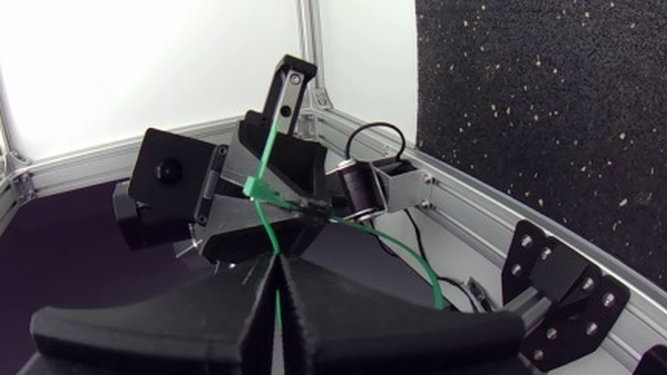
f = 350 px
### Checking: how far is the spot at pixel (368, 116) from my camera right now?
664 millimetres

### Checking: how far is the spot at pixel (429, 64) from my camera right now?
455 millimetres

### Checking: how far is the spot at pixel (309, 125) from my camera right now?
800 millimetres

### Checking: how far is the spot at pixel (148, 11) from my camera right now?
589 millimetres

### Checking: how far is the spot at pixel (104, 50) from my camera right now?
574 millimetres

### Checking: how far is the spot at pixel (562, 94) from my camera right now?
288 millimetres

